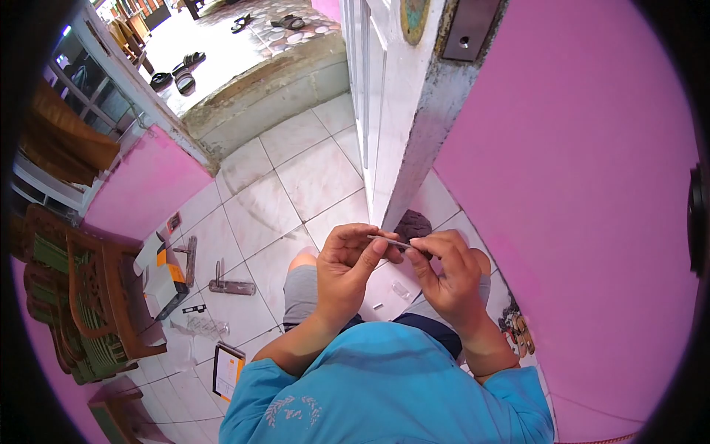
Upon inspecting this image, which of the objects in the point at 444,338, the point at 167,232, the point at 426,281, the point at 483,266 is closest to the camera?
the point at 426,281

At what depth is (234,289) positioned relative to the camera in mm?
795

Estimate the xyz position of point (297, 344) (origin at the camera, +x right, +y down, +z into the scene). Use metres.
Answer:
(-0.094, 0.182, 0.291)

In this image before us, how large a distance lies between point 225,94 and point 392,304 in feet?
3.486

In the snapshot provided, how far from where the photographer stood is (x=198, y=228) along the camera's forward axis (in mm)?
876

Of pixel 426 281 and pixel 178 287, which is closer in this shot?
pixel 426 281

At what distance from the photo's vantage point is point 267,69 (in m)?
0.731

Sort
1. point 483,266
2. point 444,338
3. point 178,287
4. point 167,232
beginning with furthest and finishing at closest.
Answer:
1. point 167,232
2. point 178,287
3. point 483,266
4. point 444,338

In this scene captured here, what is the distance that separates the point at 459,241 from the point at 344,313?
159mm

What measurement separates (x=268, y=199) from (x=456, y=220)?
2.577ft

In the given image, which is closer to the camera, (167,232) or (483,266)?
(483,266)

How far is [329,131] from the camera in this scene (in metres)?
0.986

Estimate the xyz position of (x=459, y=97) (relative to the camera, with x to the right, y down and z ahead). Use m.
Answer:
(0.066, -0.082, 0.125)

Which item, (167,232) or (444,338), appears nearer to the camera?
(444,338)

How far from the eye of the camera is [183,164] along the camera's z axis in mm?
747

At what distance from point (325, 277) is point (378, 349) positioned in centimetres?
19.1

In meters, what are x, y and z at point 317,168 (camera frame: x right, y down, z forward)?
(-0.184, -0.223, 0.939)

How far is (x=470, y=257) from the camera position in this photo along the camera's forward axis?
8.92 inches

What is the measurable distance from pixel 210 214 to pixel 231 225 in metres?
0.149

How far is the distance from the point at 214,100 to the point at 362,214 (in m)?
0.779

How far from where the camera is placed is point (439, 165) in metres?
0.886

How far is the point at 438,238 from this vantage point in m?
0.239

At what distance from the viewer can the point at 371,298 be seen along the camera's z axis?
796 mm
